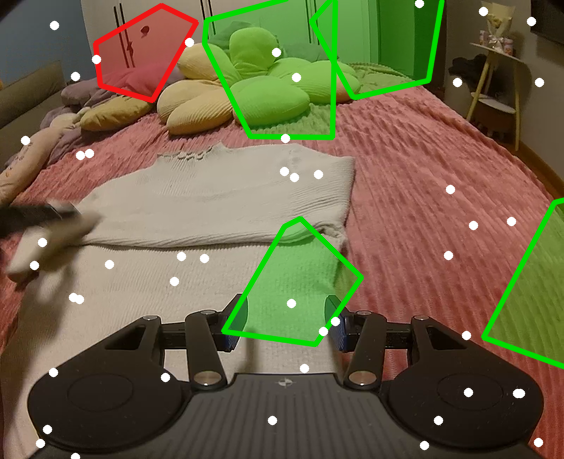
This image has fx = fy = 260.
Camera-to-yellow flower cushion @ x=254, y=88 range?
about 48.3 cm

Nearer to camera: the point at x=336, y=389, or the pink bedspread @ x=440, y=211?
the point at x=336, y=389

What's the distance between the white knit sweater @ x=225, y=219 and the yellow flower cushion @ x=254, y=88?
about 35.9 cm

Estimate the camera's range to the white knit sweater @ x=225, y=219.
about 27.4 cm

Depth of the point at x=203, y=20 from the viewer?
about 148.9 cm

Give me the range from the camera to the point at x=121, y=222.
about 29.7 cm

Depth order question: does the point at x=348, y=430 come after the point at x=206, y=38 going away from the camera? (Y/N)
N

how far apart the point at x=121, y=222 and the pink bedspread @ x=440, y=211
about 38.1 cm

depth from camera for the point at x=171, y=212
about 29.9 cm

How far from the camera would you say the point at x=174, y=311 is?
about 19.6 cm

